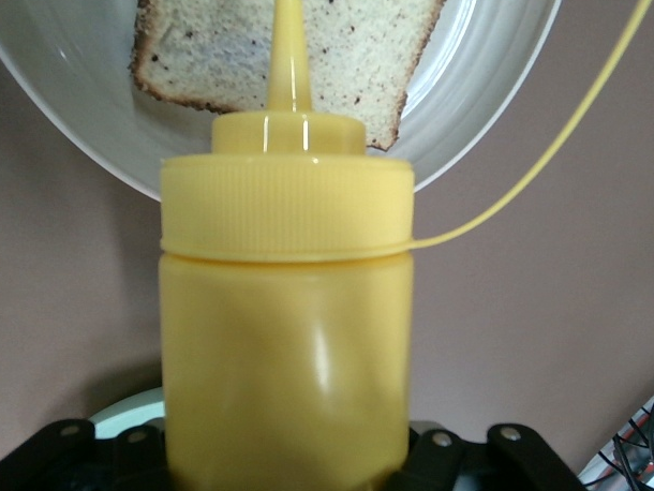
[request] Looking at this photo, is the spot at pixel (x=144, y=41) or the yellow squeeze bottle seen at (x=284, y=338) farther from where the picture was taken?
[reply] spot at pixel (x=144, y=41)
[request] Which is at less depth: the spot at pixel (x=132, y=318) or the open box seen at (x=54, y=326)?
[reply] No open box visible
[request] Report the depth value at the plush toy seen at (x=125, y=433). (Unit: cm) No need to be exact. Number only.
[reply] Plush toy not visible
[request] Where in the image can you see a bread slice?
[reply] (x=339, y=48)
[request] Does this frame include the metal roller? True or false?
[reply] False
